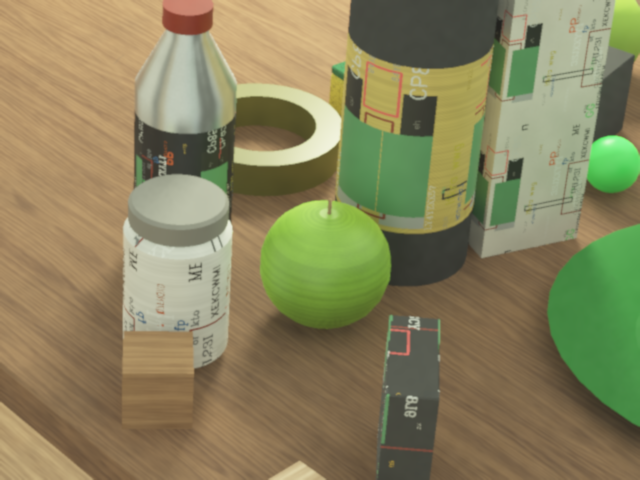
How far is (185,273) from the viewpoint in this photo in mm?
1052

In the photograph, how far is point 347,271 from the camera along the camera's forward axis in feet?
3.604

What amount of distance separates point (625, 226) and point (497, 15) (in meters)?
0.201

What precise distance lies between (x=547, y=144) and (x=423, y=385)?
0.271m

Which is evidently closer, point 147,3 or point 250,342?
point 250,342

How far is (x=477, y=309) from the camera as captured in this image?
3.835 ft

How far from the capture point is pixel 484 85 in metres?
1.133

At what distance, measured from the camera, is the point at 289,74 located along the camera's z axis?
140.7 cm

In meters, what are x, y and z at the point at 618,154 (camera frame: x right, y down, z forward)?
(0.201, -0.058, 1.270)

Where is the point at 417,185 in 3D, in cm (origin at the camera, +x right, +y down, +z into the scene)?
(5.9, -3.3, 114.3)

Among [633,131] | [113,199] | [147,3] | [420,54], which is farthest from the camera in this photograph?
[147,3]

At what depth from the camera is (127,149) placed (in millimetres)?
1303

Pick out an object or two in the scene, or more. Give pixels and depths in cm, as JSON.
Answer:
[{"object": "box", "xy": [409, 399], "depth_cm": 96.2}]

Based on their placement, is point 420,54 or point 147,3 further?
point 147,3

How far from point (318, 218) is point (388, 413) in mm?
179

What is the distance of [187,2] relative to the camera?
1109 millimetres

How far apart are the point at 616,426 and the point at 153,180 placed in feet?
0.985

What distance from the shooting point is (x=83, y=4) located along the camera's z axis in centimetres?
148.2
